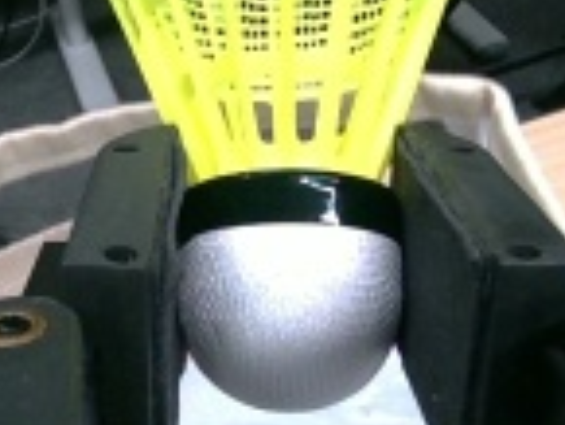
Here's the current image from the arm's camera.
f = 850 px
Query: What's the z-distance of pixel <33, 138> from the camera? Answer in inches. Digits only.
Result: 7.4
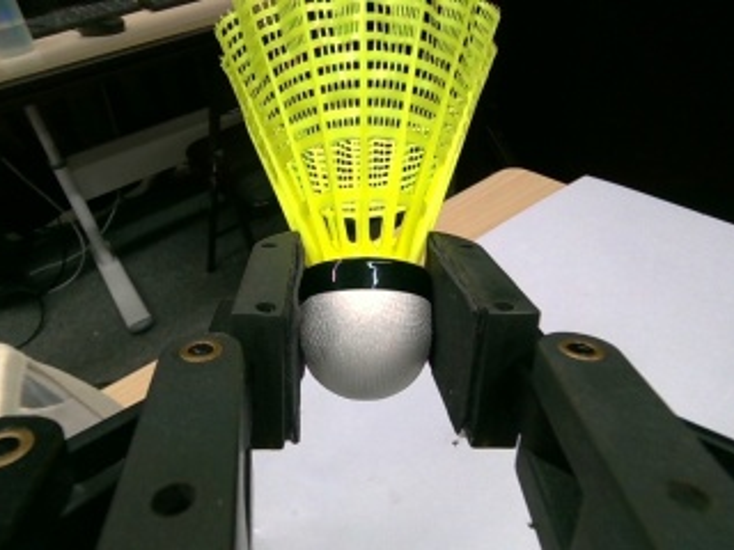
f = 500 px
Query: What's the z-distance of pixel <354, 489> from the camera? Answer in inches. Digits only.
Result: 12.6
